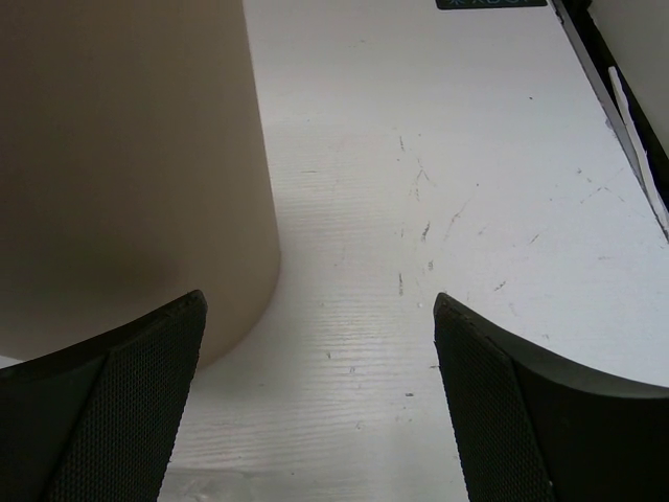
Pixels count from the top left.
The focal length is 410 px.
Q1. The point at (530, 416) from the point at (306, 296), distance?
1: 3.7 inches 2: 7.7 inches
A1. 2

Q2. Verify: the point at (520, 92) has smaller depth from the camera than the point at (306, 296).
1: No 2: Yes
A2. 1

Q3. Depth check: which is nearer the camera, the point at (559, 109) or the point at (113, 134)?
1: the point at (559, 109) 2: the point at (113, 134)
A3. 2

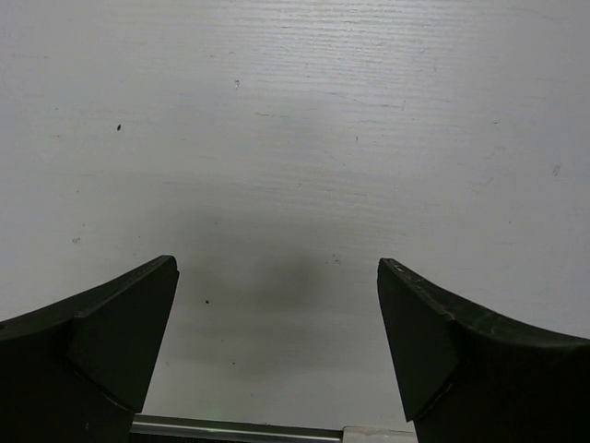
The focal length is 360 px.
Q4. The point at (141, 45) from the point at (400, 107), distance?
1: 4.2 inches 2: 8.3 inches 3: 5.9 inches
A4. 3

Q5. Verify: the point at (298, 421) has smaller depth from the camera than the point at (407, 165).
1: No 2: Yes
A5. 1

